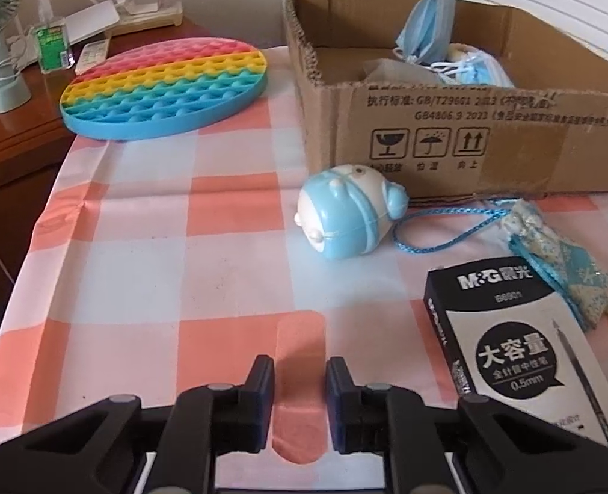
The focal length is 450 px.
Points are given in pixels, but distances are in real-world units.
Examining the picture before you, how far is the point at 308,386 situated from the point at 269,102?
10.58 inches

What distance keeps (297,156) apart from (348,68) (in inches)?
5.35

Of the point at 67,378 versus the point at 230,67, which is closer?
the point at 67,378

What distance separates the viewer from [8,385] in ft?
0.564

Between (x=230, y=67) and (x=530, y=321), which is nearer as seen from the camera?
(x=530, y=321)

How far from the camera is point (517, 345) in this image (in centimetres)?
16.8

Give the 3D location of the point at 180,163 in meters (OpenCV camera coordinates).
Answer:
(-0.085, -0.057, 0.295)

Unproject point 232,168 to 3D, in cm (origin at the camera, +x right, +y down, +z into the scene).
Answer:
(-4.7, -5.2, 29.2)

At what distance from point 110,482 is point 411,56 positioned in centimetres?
40.5

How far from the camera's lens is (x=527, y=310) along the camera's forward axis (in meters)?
0.181

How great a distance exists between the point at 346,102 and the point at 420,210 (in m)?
0.081

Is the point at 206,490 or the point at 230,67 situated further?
the point at 230,67

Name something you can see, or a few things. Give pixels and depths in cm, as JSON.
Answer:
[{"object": "round toy", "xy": [349, 212], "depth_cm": 20.5}, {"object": "table", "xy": [198, 266], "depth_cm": 22.9}, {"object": "bubble mat", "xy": [165, 91], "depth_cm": 35.0}]

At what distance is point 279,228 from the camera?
25.0 cm

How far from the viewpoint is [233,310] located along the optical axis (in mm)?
210

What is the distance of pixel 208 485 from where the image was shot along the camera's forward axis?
63mm

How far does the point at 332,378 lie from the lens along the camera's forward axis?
127 mm

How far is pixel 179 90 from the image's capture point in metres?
0.355
